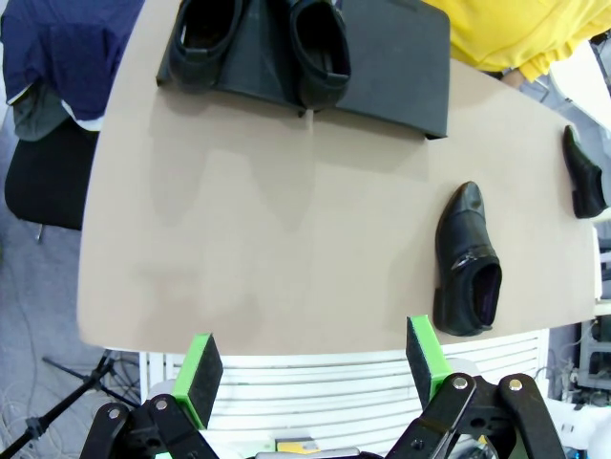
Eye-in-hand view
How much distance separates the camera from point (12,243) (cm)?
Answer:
~105.4 cm
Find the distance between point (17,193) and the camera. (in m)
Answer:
~0.752 m
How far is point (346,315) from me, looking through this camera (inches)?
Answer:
~19.8 in
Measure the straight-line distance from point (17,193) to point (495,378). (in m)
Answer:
~1.421 m
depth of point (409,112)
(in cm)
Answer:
~50.6 cm
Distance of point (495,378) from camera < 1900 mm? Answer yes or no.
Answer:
yes
